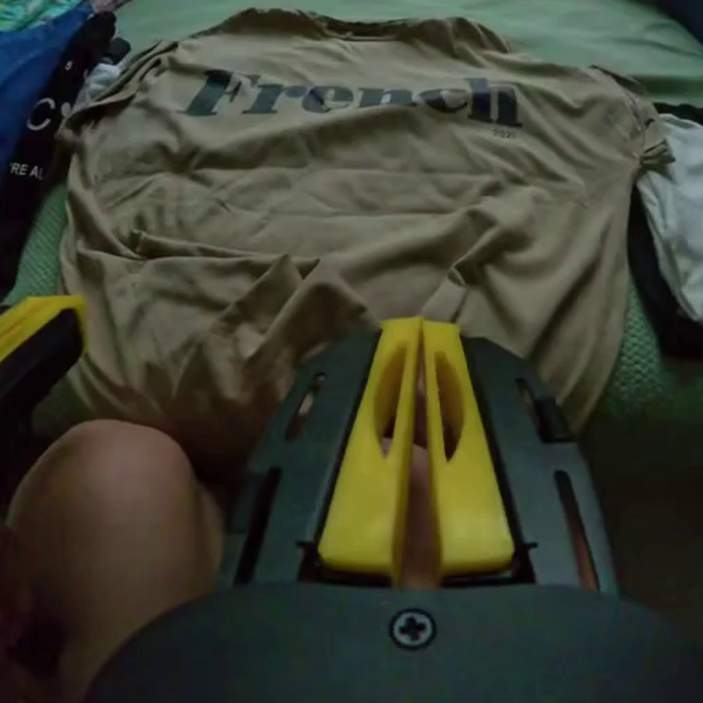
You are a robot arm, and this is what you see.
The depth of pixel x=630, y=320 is 249 mm.
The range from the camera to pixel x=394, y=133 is 344 mm.
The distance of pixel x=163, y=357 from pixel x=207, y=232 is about 108 mm.
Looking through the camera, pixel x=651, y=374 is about 238 mm away.
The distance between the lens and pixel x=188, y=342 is 277 mm.
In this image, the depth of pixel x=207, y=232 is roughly 307 mm.
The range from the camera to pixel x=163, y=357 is 276 mm.
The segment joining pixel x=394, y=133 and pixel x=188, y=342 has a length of 270 mm.
